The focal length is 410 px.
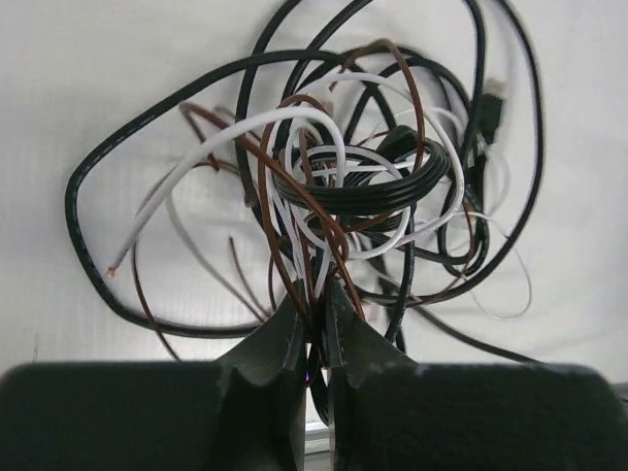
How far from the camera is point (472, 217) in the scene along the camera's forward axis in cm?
29.7

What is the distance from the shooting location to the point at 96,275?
206mm

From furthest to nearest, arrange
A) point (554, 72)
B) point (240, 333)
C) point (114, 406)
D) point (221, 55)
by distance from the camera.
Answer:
1. point (554, 72)
2. point (240, 333)
3. point (221, 55)
4. point (114, 406)

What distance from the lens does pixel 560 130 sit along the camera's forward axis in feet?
1.100

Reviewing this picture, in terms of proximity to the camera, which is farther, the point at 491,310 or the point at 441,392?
the point at 491,310

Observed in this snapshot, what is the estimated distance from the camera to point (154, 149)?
0.697 ft

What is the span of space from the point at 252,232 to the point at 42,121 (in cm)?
11.6

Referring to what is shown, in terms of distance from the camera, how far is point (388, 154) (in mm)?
209

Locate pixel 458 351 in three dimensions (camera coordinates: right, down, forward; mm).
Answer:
(115, 94, 321)

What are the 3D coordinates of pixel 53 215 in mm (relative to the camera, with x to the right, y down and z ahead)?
(-130, -10, 198)

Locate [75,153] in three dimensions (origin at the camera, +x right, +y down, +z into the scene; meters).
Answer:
(-0.119, -0.041, 0.198)

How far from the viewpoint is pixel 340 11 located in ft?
0.786

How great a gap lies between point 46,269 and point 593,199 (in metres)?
0.427

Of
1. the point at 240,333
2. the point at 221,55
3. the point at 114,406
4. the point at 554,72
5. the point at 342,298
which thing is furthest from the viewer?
the point at 554,72

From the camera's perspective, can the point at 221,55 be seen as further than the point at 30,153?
Yes

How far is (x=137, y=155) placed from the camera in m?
0.210

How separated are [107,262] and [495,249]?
0.278 meters

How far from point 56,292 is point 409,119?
233 millimetres

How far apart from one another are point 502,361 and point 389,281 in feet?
0.492

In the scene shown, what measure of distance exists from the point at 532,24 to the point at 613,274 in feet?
0.832

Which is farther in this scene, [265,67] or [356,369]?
[265,67]

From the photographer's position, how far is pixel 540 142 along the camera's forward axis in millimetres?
325

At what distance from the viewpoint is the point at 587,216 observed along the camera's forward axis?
0.364 metres
